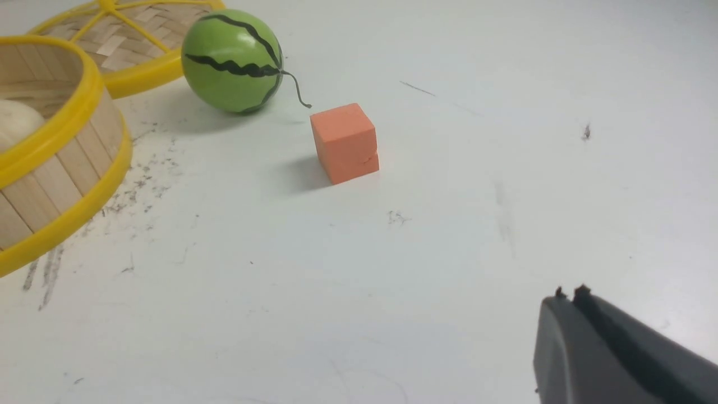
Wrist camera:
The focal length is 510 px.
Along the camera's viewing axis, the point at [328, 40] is 0.502m out.
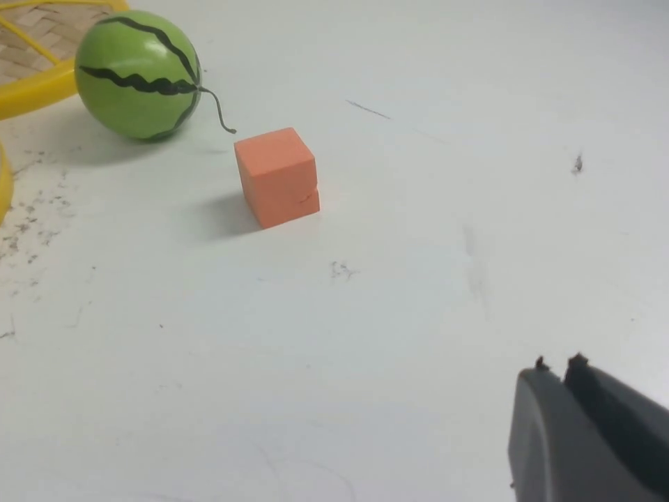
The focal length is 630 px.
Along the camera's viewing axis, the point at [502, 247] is 0.318m out.
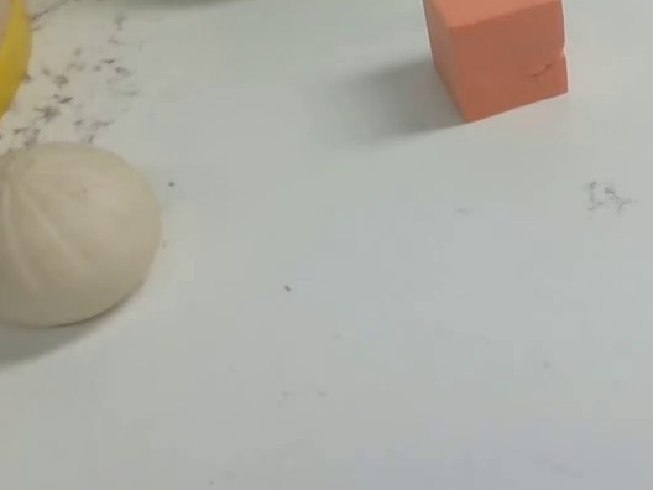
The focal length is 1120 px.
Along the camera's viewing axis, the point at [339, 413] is 0.275m out.
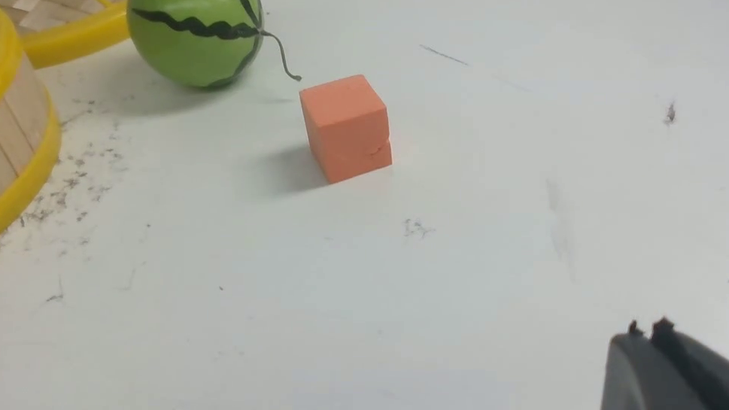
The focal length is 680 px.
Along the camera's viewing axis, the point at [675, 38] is 0.408m out.
